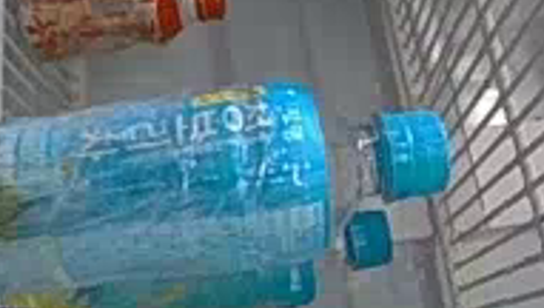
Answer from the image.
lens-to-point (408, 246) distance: 497 millimeters.
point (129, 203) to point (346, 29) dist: 399 millimeters.
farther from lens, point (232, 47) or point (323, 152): Point (232, 47).
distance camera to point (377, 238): 332 millimeters.
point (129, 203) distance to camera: 192 millimeters.
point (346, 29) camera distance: 554 millimeters.
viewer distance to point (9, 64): 372 millimeters.
